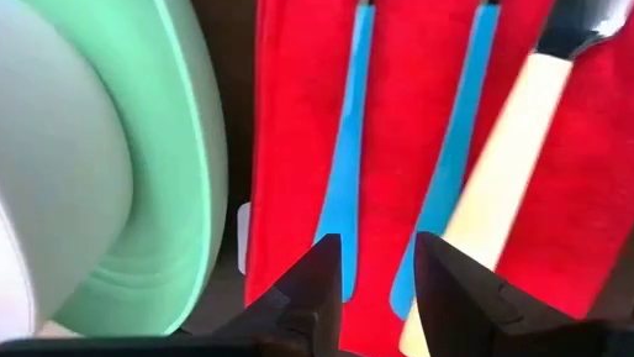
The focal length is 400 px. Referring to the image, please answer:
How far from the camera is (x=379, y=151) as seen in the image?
0.131m

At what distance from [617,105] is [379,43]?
0.067m

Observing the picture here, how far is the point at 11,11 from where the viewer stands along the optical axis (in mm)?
156

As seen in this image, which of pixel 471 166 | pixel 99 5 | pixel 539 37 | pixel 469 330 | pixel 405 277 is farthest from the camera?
pixel 99 5

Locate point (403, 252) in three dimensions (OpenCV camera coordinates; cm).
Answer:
(3.1, 2.6, 14.1)

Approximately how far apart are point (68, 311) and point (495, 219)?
23.1 centimetres

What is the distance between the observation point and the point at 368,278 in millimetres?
150

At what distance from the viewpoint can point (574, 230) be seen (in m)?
0.119

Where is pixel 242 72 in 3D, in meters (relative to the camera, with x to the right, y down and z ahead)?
(-0.028, -0.040, 0.152)

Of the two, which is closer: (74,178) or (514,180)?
(514,180)

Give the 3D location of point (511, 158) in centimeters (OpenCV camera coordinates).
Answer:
(5.2, -0.5, 10.4)

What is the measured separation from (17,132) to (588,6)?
16.6 centimetres

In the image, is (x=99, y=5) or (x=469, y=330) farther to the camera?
(x=99, y=5)

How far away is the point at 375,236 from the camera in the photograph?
14.3 centimetres

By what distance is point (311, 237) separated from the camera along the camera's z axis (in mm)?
153

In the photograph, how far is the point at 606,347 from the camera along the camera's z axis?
0.036 meters

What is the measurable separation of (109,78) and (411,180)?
138mm

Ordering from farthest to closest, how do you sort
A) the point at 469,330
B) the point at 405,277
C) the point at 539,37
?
1. the point at 405,277
2. the point at 539,37
3. the point at 469,330

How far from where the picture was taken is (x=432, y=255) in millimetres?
86

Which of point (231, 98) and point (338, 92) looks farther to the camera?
point (231, 98)

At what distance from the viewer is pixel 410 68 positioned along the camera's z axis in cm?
11.8

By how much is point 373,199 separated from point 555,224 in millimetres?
58
